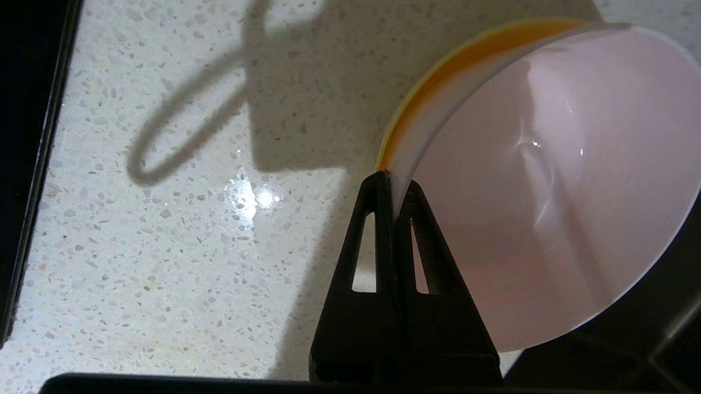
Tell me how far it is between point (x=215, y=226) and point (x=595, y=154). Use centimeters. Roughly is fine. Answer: 19 cm.
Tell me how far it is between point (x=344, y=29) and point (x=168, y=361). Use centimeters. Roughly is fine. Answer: 21 cm.
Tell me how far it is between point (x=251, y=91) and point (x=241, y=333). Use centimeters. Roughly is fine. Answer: 14 cm.
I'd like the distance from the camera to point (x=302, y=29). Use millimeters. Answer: 156 mm.
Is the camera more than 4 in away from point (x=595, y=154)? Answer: Yes.
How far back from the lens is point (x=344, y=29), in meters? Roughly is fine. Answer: 0.16 m.
